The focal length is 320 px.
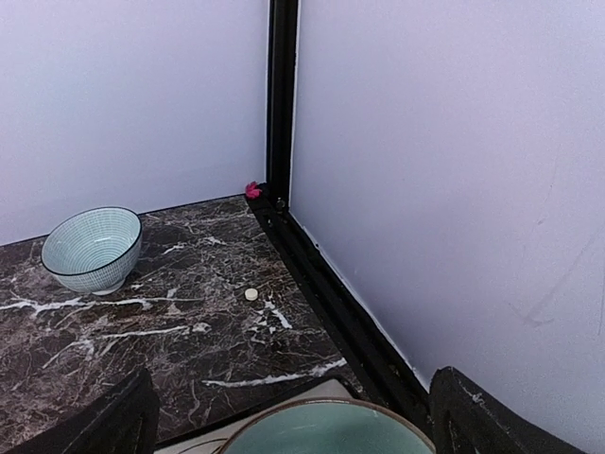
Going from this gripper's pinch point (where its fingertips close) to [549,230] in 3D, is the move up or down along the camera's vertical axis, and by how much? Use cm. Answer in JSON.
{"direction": "up", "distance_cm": 5.0}

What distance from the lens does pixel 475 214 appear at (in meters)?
0.20

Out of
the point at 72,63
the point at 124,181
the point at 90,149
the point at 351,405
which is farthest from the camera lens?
the point at 124,181

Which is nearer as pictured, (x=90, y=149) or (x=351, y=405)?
(x=351, y=405)

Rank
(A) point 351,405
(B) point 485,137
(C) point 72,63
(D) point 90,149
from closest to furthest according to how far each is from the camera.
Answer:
1. (A) point 351,405
2. (B) point 485,137
3. (C) point 72,63
4. (D) point 90,149

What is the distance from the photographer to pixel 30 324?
0.811 ft

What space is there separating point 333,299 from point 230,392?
152 mm

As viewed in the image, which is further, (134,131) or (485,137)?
(134,131)

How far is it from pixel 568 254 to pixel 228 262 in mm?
314

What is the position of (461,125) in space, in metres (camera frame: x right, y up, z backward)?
(0.117, 0.071, -0.198)

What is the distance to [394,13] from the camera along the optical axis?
223 mm

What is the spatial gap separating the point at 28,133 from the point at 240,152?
0.31 metres

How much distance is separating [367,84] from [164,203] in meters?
0.34

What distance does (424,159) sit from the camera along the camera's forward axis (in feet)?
0.78

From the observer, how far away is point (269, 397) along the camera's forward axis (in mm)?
223

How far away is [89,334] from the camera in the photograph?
0.829ft

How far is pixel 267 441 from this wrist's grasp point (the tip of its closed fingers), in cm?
8.0

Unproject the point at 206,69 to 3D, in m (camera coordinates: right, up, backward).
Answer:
(-0.117, 0.211, -0.388)

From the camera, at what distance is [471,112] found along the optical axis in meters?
0.19

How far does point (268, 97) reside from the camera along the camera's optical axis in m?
0.44

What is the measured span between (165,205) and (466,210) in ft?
1.34

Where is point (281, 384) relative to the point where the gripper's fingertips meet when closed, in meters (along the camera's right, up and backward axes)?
(-0.010, -0.071, -0.141)

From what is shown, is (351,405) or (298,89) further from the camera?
(298,89)

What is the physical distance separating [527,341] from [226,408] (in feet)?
0.72

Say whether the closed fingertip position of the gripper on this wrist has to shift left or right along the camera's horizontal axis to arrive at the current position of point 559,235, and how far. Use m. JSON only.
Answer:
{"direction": "right", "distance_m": 0.154}

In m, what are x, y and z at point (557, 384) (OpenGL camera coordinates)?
(0.172, -0.102, -0.145)

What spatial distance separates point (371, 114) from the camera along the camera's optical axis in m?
0.29
